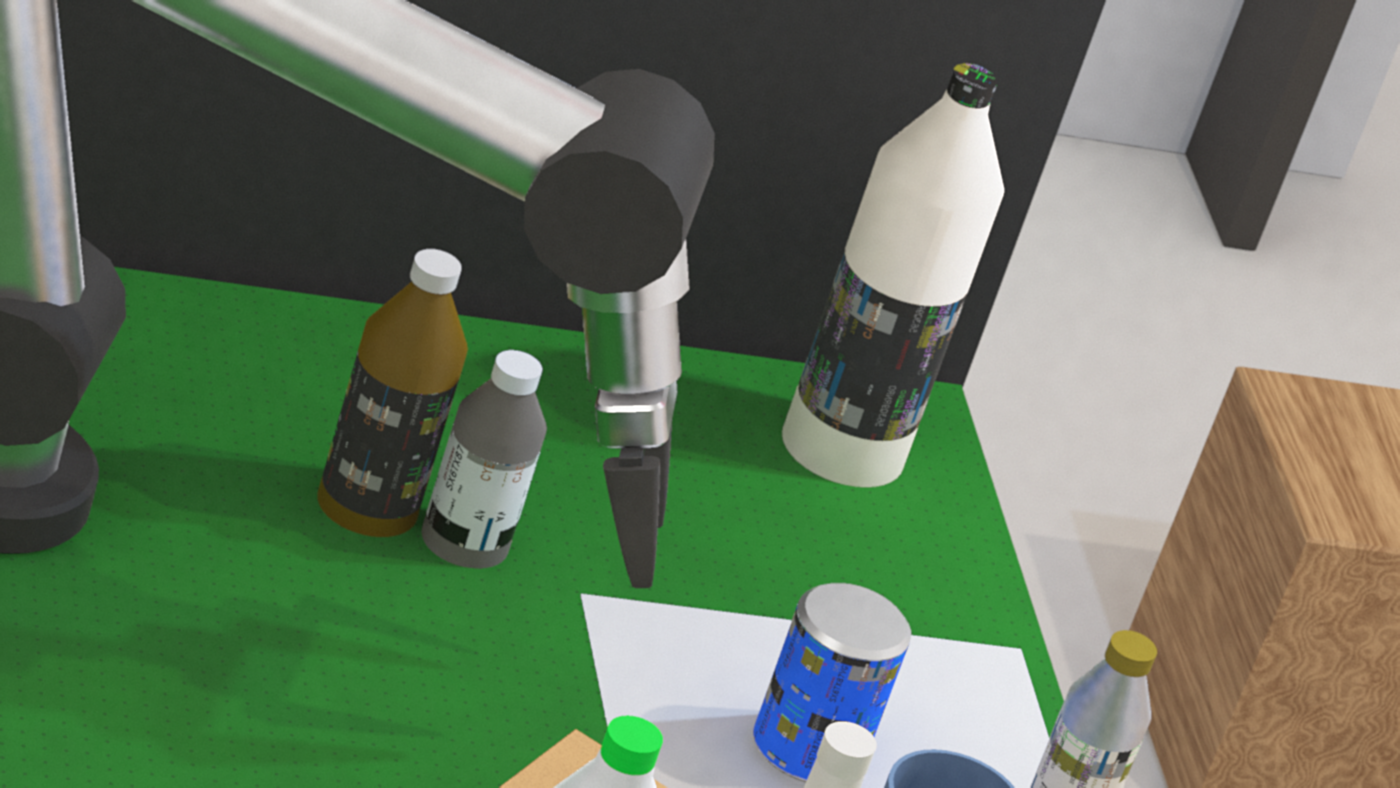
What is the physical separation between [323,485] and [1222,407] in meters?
1.719

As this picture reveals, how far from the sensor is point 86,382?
2995 millimetres

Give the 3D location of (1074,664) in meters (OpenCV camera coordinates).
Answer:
(0.372, 0.269, 4.861)

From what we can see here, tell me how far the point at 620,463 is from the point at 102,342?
33.9 centimetres

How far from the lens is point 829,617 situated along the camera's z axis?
9.977ft

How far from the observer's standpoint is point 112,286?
3044 millimetres

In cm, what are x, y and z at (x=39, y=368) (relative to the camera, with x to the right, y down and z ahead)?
(-40.2, -1.6, 297.4)

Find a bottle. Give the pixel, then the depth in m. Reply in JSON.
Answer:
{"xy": [899, 290], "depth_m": 3.278}

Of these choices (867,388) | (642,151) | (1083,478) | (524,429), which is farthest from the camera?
(1083,478)

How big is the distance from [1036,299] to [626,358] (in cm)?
250.3

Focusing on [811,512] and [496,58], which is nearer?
[496,58]

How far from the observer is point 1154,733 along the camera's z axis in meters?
4.780

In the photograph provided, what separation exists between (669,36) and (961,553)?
0.405m

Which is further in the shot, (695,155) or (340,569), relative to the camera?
(340,569)

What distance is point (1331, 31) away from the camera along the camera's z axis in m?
5.453

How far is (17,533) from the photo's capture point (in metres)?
3.038

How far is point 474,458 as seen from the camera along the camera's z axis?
3125 millimetres

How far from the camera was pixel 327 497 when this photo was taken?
3171 mm
